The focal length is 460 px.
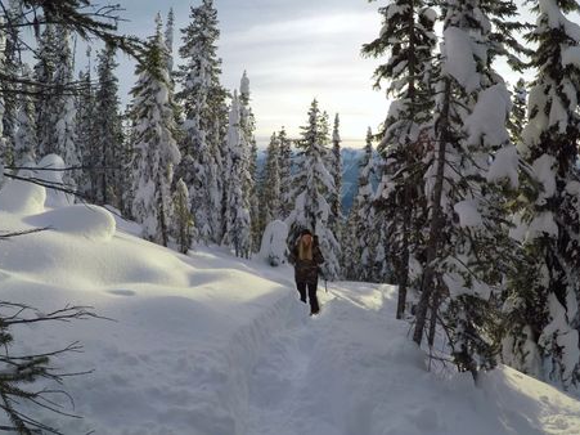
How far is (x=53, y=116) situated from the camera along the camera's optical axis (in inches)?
1754

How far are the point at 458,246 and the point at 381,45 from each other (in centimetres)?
953

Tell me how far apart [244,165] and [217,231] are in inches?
264

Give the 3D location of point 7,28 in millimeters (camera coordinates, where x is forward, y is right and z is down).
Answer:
(3816, -2265, -1511)

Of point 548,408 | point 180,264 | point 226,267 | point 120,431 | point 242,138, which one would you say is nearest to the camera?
point 120,431

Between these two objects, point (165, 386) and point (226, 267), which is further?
point (226, 267)

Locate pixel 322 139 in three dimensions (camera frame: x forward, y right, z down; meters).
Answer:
(30.53, 2.14, -5.15)

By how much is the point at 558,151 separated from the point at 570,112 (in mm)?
1038

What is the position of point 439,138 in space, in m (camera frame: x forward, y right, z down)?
(9.82, 3.21, -1.70)

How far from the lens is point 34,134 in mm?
40874

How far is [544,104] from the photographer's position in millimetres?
12248

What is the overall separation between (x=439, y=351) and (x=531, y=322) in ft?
12.9

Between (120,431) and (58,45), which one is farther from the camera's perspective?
(58,45)

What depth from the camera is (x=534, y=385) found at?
969cm

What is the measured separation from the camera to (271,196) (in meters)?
56.5

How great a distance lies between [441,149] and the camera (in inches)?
367

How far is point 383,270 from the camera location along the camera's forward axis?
144ft

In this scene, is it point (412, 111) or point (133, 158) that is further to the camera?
point (133, 158)

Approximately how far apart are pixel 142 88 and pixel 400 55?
665 inches

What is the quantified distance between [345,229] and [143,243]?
157 feet

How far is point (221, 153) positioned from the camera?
42.9 meters

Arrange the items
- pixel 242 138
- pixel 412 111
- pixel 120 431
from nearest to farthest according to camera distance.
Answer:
pixel 120 431 < pixel 412 111 < pixel 242 138

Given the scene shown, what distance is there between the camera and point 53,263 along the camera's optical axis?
11.9 meters
